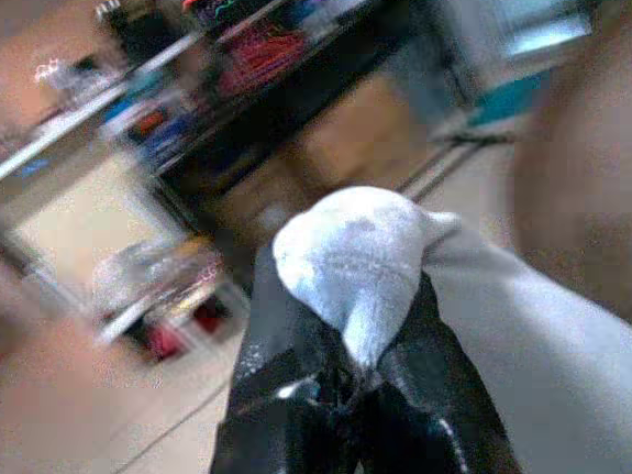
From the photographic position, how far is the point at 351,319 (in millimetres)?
65

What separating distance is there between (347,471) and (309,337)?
0.066 feet

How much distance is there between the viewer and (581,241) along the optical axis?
48.1 centimetres

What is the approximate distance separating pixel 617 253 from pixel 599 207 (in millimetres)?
54

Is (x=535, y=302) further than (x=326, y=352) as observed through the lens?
Yes

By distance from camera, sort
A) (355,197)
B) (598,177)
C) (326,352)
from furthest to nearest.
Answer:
(598,177), (355,197), (326,352)

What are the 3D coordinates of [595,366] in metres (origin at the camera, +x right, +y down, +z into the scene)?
(0.058, 0.027, 0.094)

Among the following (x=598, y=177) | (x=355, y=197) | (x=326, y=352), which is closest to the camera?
(x=326, y=352)

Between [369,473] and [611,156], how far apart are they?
19.66 inches

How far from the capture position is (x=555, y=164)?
484mm

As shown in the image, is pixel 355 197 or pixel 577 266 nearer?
pixel 355 197

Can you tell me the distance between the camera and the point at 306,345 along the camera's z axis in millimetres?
62

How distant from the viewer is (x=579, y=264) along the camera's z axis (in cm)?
49.3

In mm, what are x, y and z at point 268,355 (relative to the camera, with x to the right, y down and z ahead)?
(-7, 17, 63)

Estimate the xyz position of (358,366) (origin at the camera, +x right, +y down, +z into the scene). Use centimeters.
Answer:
(0.6, 1.8, 6.3)

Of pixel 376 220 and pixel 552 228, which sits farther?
pixel 552 228

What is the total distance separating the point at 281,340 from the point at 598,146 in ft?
1.655

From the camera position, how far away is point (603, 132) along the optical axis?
18.01 inches

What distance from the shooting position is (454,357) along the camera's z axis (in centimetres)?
6.1

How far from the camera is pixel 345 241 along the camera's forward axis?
6.9cm

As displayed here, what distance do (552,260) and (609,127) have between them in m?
0.153

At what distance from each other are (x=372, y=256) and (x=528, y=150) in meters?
0.520

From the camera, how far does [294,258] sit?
0.229 feet
